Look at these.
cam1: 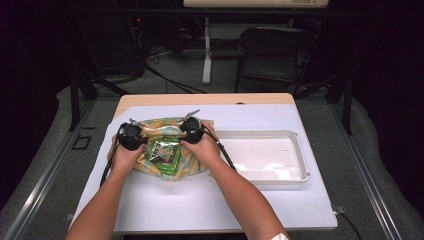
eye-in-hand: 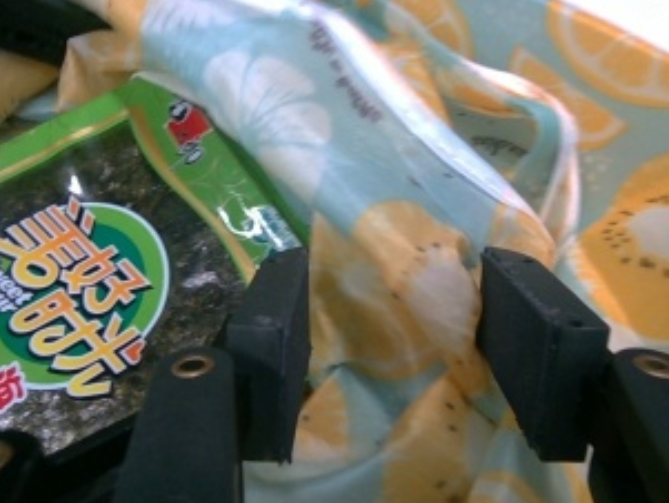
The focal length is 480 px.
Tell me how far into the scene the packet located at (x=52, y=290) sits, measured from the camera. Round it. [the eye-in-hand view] 13 centimeters
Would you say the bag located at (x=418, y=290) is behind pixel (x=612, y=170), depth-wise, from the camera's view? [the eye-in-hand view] no
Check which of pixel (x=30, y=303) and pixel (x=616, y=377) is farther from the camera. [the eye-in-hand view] pixel (x=30, y=303)
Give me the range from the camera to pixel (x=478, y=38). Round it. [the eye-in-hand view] 13 centimeters
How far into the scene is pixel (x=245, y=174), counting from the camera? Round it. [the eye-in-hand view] 13 centimeters
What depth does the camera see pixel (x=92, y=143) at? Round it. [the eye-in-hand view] 14 centimeters
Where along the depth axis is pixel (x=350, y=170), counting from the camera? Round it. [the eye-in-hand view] 10 centimeters
